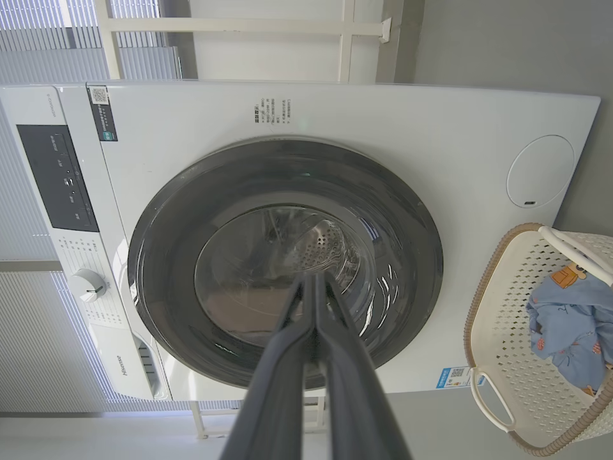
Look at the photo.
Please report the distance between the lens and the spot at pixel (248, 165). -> The depth is 14.5 inches.
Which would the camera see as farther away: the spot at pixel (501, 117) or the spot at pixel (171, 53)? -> Looks like the spot at pixel (171, 53).
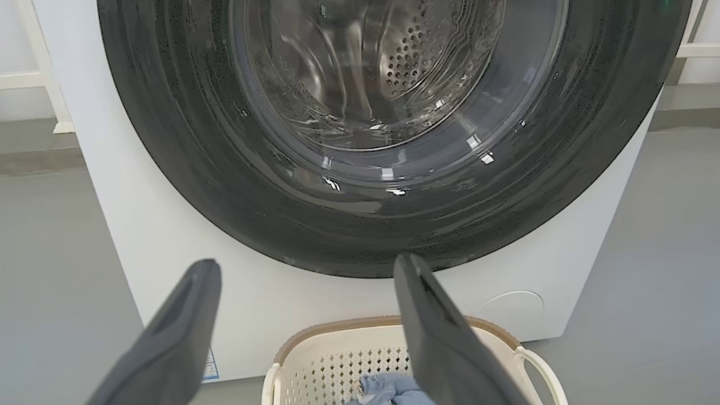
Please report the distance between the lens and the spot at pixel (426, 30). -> The depth is 16.9 inches.
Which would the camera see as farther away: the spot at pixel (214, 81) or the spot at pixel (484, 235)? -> Looks like the spot at pixel (484, 235).
